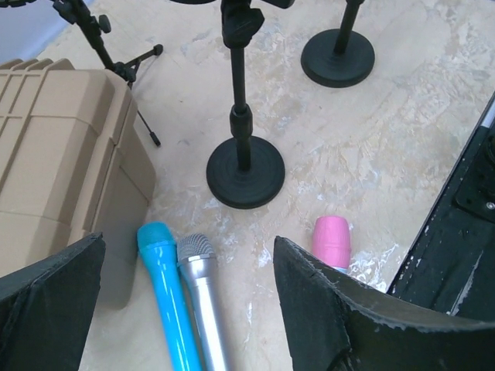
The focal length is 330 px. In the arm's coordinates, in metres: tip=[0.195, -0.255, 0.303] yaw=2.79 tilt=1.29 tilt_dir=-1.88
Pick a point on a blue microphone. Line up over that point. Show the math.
Blue microphone: pixel (172, 302)
Going straight down, the gripper lands at: (237, 307)
Error right in the image ≈ -0.074 m
Error up in the image ≈ 0.004 m
Image right, in the arm's axes = (cos(yaw), sin(yaw)) = (cos(2.79), sin(2.79)) = (-0.939, 0.344)
Image up, in the arm's axes = (-sin(yaw), cos(yaw)) = (-0.344, -0.939)
Move = error right × image right + error up × image up = -0.074 × (-0.939, 0.344) + 0.004 × (-0.344, -0.939) = (0.068, -0.029) m
Target = tip + move = (0.195, -0.255) + (0.068, -0.029) = (0.263, -0.284) m
Distance to move = √(0.068² + (-0.029)²) = 0.074 m
Lined up to begin with (within 0.02 m)? 0.074 ≥ 0.02, so no
